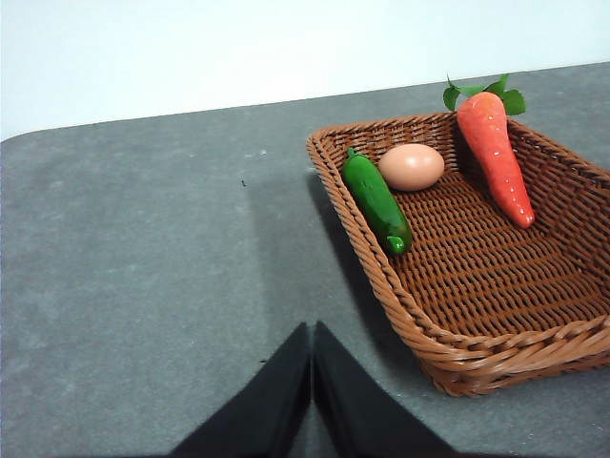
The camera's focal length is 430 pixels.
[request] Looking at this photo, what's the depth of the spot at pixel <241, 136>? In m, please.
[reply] Its depth is about 0.602 m.
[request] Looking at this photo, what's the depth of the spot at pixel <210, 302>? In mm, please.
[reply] I'd estimate 317 mm.
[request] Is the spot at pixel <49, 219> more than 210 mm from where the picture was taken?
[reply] yep
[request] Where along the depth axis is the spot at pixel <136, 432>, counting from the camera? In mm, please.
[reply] It's roughly 234 mm from the lens.
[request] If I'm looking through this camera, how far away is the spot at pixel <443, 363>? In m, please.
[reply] I'd say 0.187 m.
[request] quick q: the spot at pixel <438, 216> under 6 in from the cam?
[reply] nope
